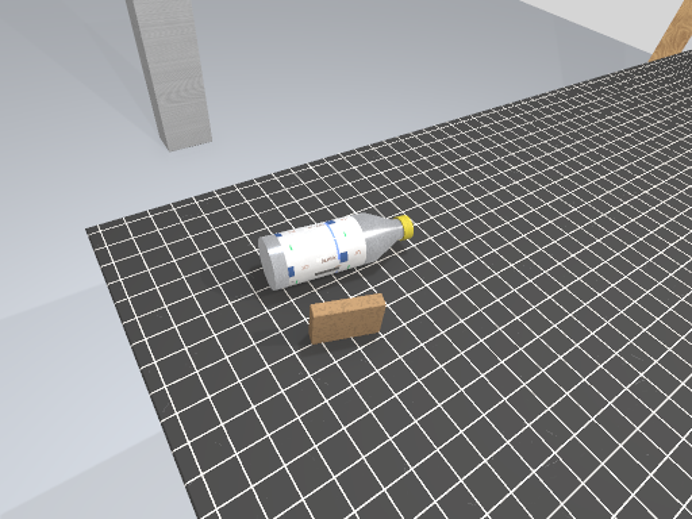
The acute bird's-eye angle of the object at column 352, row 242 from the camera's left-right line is 25°.
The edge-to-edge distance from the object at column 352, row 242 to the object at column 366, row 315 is 5.1 centimeters.
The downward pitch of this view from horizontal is 46°.
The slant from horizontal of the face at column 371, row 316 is 90°.
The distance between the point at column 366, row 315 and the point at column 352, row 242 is 8.9 centimeters.
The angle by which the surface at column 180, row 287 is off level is 0°.
